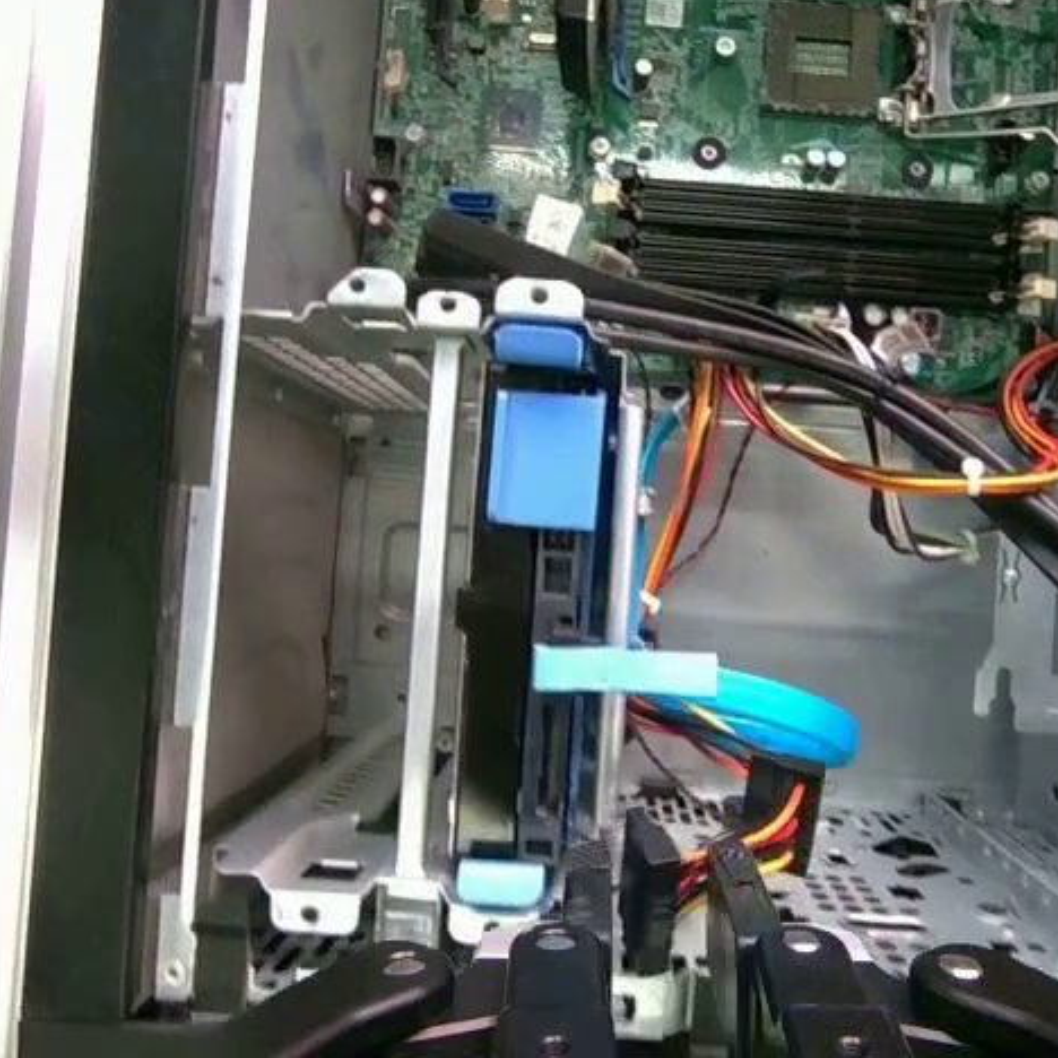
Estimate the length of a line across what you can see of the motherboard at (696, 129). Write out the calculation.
Physical size ~ 24.7 cm
Edges: (382, 58), (1055, 211)
Apparent size = sqrt((1055 - 382)**2 + (211 - 58)**2) = 690 px
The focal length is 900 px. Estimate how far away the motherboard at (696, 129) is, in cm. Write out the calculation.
Depth = focal length * physical size / apparent size = 900 * 24.7 / 690 = 32.2 cm
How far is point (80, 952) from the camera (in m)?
0.159
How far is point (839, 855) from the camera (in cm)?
27.5
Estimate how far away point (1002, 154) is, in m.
0.315
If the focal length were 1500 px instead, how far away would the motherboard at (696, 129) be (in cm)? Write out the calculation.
Depth = focal length * physical size / apparent size = 1500 * 24.7 / 690 = 53.7 cm
